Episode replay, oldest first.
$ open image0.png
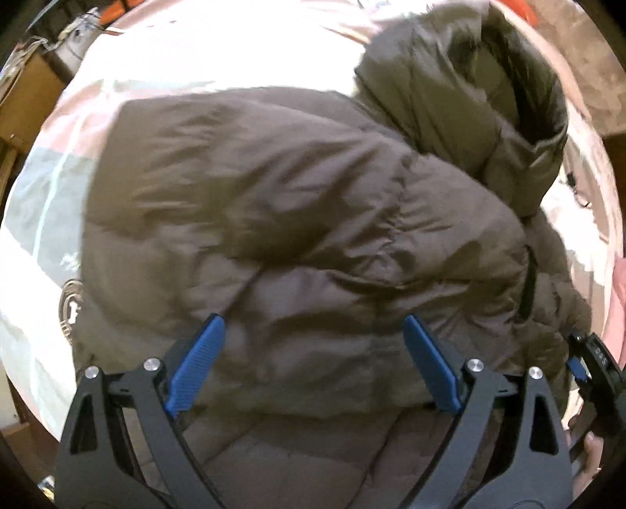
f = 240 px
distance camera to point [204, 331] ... 89 mm
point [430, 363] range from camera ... 78 mm
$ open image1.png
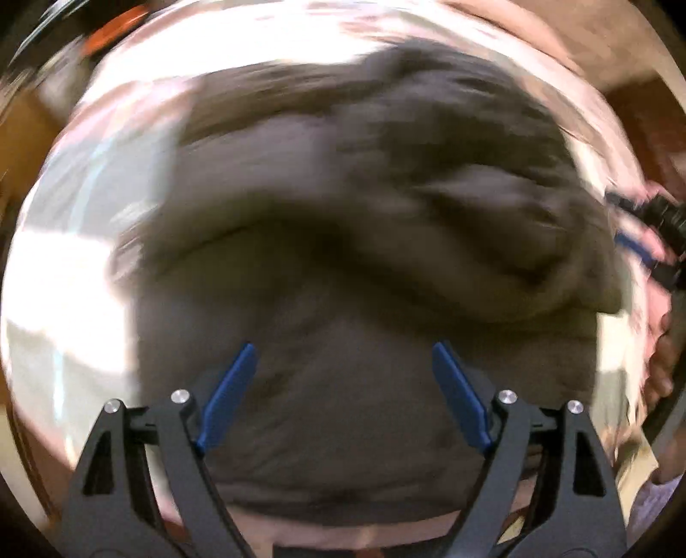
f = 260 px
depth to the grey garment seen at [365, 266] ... 220 mm
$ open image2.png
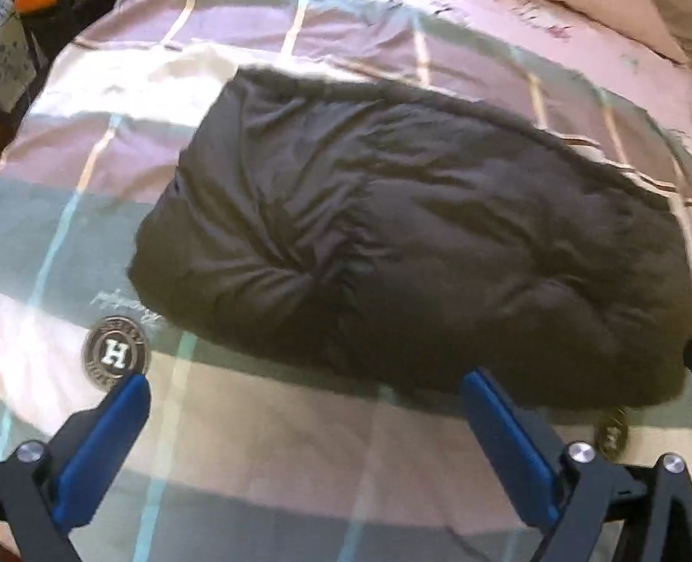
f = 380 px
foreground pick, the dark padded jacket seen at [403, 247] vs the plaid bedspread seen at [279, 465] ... the dark padded jacket
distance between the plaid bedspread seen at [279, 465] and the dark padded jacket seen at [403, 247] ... 245 mm
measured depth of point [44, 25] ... 713 mm
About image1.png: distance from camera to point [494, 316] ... 207 mm
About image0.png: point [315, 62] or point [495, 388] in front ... point [495, 388]
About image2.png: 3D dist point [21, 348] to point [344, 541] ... 432 mm
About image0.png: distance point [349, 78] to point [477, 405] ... 265 mm
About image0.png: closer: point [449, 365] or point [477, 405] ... point [477, 405]
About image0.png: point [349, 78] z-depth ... 196 mm
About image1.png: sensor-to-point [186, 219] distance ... 203 mm
